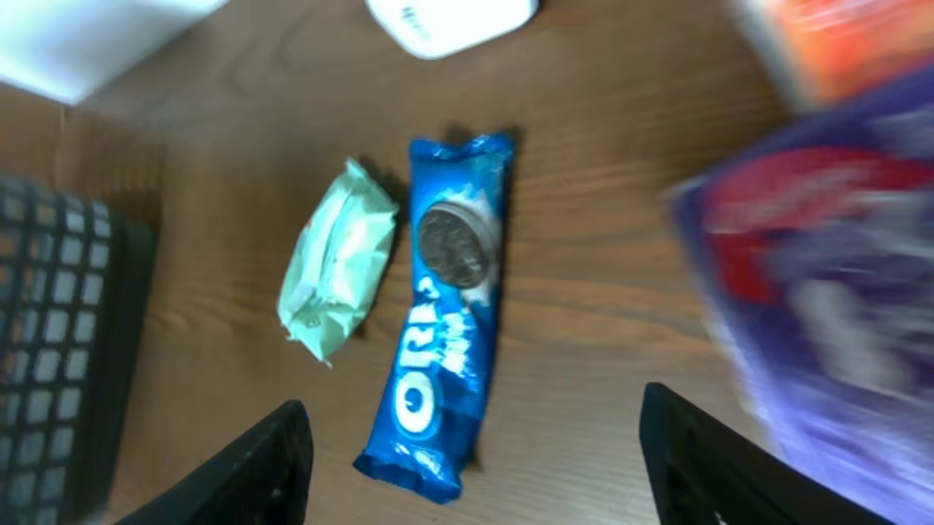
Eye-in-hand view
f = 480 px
**Tap the purple package on its right side, camera view. Does the purple package end up closer or farther, relative to the teal packet at 345,239?**
closer

**Treated as a south-up map, would the blue packet at 416,454 lie to the north of the purple package?**
yes

**If the arm picks up the purple package and sets it down on the teal packet at 345,239, is its sideways motion in the image leftward?**
yes

**Suppose the picture is drawn on a screen starting at its bottom row. Which shows up first, the blue packet at 416,454 or the purple package?**
the blue packet

